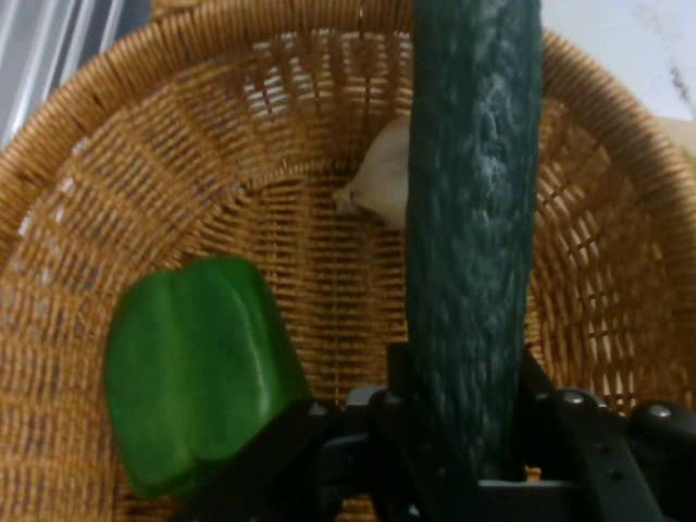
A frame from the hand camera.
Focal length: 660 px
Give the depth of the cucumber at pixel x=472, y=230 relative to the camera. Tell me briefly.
14.0 centimetres or so.

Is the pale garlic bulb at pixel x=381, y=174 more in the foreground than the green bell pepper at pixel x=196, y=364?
nope

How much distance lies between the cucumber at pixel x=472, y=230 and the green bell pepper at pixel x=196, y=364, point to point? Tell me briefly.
Roughly 11.6 centimetres in a straight line.

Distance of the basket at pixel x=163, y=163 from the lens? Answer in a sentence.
I'd estimate 28.8 centimetres.

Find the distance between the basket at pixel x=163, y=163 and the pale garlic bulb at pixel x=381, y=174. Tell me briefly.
approx 9.9 centimetres

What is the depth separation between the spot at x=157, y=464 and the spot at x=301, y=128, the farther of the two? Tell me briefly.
9.5 centimetres, approximately.

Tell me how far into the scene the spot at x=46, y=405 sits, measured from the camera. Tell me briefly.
Looks like 26.2 centimetres.

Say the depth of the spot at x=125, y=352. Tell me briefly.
About 22.5 centimetres from the camera.

